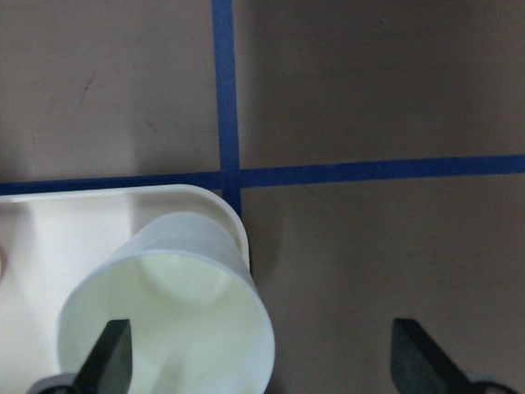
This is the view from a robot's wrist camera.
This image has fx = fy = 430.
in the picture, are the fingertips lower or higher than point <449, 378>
Higher
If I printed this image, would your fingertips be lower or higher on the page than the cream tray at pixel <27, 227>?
Lower
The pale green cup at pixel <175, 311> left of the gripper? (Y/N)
Y
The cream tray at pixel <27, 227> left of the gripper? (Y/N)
Y
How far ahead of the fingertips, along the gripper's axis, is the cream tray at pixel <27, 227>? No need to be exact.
Approximately 7cm
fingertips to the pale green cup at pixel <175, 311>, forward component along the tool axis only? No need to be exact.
Approximately 7cm
